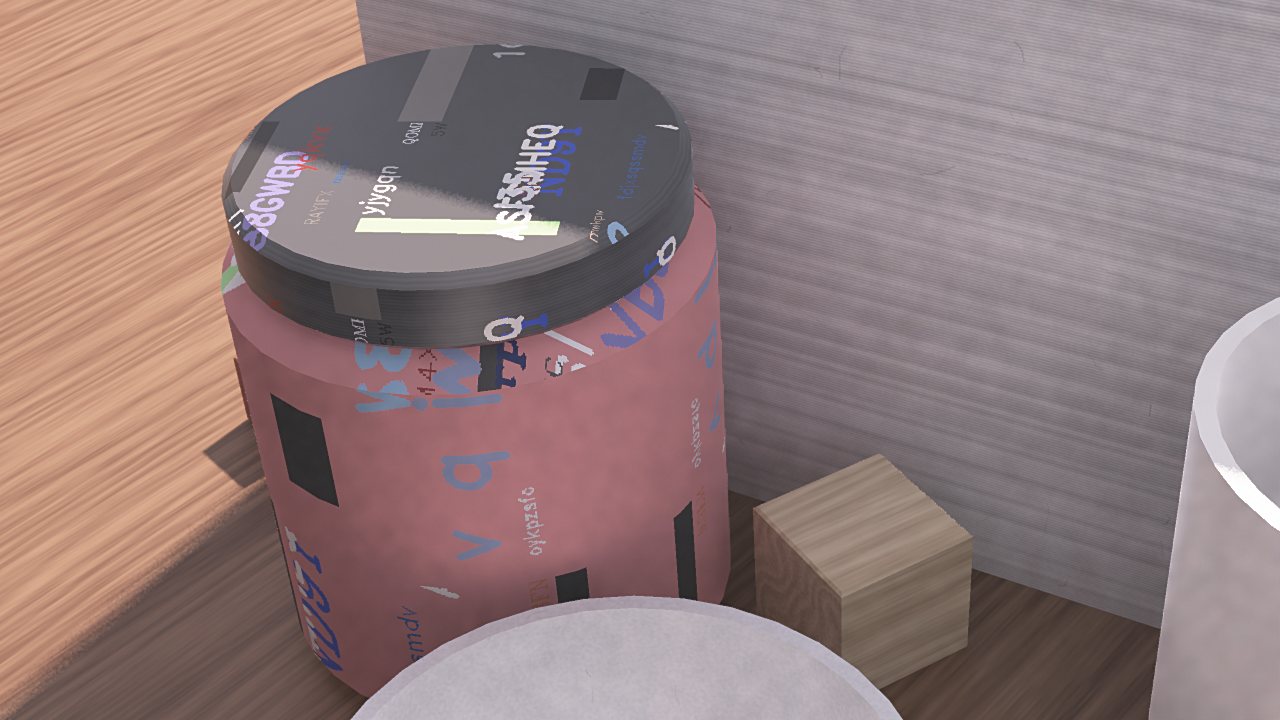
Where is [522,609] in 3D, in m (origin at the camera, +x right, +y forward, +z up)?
(-0.021, 0.332, -0.044)

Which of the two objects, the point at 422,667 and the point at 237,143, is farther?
the point at 237,143

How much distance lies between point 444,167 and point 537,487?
5.7cm

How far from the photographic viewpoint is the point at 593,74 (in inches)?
13.62

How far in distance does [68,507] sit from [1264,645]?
0.868 feet

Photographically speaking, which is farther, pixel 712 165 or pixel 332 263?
pixel 712 165

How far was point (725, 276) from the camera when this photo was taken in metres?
0.374

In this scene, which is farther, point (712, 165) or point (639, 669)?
point (712, 165)

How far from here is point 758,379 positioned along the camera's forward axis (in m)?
0.385

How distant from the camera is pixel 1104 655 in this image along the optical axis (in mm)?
361

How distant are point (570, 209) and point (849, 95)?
60 millimetres

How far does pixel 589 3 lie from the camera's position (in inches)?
13.91

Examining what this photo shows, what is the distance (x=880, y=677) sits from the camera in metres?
0.355

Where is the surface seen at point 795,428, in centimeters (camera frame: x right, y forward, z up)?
(3.2, 38.7, -1.4)

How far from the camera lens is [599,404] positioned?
0.313 m

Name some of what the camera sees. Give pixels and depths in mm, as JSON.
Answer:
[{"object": "jar", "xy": [478, 346], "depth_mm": 305}]

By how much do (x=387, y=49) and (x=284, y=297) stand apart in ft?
0.312

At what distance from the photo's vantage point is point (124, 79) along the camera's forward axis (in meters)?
0.582
